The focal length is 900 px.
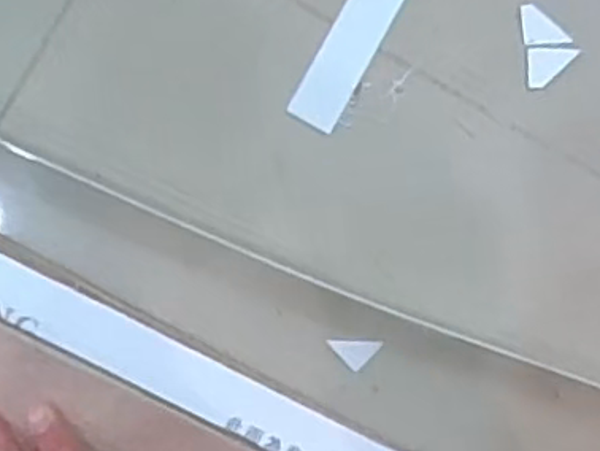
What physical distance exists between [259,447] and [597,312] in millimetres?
197

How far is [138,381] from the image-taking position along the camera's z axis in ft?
1.491

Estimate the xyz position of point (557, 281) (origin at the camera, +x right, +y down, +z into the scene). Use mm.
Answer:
(141, 31, 484)

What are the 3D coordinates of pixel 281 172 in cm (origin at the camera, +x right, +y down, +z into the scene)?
(-0.9, -2.8, 46.9)

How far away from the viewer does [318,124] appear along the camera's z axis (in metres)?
0.469

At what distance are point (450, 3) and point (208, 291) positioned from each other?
19.6cm

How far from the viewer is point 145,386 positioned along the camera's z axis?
45.3 cm

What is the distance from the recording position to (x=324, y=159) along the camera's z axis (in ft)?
1.544

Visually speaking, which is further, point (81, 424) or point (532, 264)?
point (532, 264)

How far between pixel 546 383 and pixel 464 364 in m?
0.046

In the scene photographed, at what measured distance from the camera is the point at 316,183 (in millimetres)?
471

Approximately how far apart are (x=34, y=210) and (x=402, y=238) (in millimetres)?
186

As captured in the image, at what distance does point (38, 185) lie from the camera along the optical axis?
459 mm

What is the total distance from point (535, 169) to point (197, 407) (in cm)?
21.5

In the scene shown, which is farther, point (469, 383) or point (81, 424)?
point (469, 383)

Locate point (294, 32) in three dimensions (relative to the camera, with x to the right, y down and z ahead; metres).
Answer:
(-0.003, -0.100, 0.468)

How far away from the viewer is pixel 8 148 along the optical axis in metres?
0.455

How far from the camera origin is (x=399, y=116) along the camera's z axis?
18.59 inches

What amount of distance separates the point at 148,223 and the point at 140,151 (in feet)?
0.119

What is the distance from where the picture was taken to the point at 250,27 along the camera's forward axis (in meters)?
0.468
